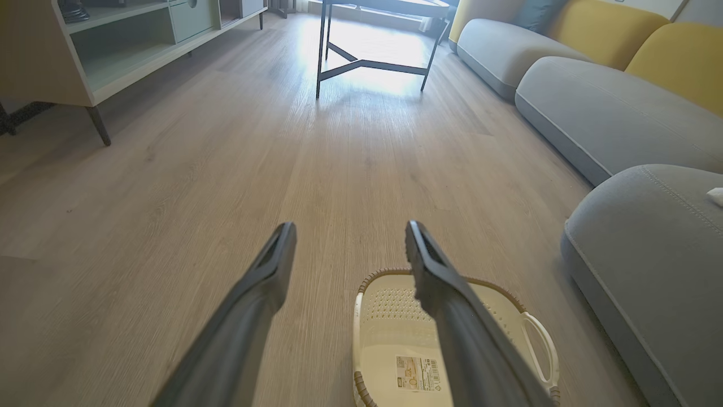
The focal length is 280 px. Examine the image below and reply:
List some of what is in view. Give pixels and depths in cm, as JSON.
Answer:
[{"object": "basket", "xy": [370, 340], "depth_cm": 54.2}]

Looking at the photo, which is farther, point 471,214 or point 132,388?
point 471,214

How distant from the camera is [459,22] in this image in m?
2.666

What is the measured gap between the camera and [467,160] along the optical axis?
1158mm

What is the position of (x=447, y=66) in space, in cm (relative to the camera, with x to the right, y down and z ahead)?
(74.1, -106.7, 228.2)

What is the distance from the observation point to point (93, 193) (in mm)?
744

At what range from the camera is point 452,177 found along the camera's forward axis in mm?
1048

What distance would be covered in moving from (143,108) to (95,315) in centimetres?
91.6

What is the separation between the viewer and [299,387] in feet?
1.554

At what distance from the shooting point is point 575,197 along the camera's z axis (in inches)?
41.99

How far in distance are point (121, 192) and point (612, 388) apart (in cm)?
128.7

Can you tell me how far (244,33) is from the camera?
7.007 feet

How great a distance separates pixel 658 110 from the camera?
93.3cm

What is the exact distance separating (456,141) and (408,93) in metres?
0.555

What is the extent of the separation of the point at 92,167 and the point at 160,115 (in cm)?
35.5

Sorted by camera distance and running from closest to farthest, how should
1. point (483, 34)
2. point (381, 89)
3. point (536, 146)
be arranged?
point (536, 146)
point (381, 89)
point (483, 34)

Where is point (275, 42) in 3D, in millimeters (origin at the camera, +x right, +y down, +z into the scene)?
(-626, -1143, 2061)

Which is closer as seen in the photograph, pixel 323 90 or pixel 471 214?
pixel 471 214
